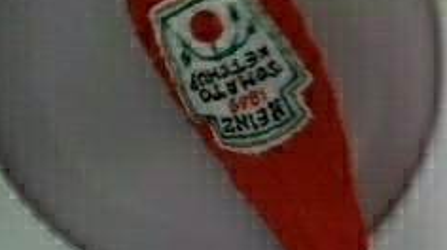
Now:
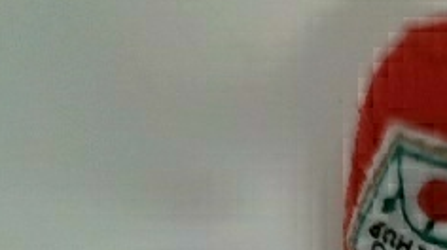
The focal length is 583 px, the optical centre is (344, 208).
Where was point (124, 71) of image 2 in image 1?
out of view
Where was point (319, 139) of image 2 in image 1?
out of view
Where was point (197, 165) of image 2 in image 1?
out of view
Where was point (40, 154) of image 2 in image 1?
out of view
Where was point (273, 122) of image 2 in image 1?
out of view
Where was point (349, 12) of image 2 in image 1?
out of view
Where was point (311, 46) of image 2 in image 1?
out of view
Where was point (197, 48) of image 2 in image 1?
out of view
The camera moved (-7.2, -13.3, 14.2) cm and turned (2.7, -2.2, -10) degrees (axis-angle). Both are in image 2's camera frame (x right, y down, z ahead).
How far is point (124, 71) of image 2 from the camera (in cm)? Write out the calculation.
Match in image 1: out of view, so can't triangulate
Depth by eye ≈ 20.4 cm
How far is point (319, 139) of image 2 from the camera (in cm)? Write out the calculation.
Match in image 1: out of view, so can't triangulate
Depth by eye ≈ 20.8 cm
